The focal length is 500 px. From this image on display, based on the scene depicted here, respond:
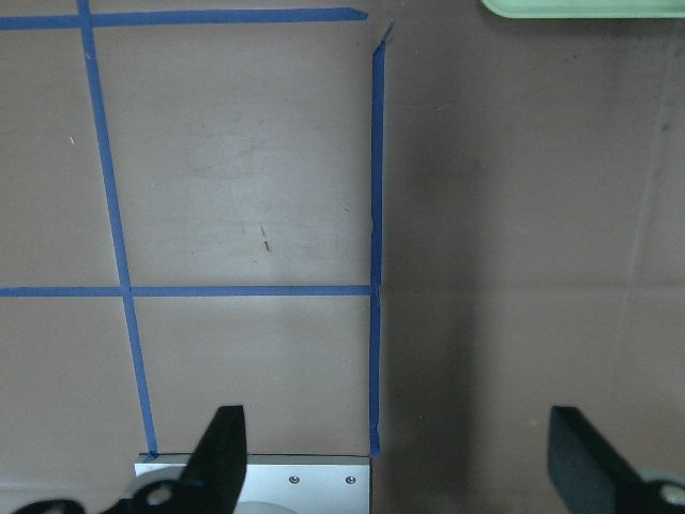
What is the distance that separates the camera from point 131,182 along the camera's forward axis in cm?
45.5

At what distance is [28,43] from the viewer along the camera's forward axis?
1.372ft

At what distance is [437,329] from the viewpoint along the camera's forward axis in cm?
49.9

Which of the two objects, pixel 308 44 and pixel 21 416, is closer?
pixel 308 44

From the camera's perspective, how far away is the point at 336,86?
0.425 m

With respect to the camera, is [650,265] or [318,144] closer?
[318,144]

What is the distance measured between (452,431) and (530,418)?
3.28 inches

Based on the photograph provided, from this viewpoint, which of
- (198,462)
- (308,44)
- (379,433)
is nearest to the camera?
(198,462)

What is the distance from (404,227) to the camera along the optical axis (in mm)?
466

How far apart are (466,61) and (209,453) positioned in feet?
1.281

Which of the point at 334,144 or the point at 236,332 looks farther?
the point at 236,332

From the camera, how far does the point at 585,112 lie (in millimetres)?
429

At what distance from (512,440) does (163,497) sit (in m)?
0.514

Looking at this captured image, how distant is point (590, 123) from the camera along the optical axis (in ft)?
1.417

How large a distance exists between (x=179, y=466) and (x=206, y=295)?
0.652 feet

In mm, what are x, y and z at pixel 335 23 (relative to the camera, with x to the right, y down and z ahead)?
(-13, -191, 410)

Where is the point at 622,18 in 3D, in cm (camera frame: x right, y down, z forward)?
(22.0, -19.3, 40.5)

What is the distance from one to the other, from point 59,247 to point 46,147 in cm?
9.5

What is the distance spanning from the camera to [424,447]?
0.544 meters

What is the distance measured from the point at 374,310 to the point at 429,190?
129mm

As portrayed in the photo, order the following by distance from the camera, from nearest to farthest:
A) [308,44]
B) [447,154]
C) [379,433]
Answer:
1. [308,44]
2. [447,154]
3. [379,433]

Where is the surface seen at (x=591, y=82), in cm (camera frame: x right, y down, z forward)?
(20.3, -14.6, 42.1)

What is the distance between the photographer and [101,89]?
0.429 meters
